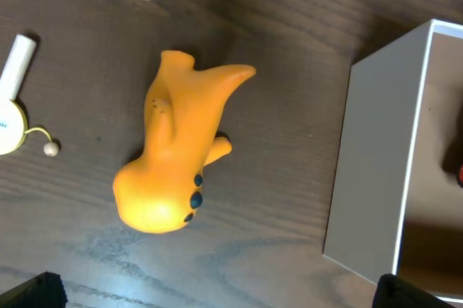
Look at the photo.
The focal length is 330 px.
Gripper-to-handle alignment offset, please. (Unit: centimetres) left: 15.8 cm / up: 4.4 cm
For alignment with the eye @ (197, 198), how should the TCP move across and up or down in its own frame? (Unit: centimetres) left: 1.2 cm / down: 5.0 cm
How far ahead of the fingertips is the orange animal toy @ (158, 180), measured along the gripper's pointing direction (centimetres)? around 13.7 cm
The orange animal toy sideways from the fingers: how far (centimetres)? left: 3.9 cm
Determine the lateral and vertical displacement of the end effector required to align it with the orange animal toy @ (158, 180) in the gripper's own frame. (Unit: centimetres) left: 3.9 cm / down: 3.4 cm
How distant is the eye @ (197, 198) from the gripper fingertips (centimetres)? around 14.9 cm
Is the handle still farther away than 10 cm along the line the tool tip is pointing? yes
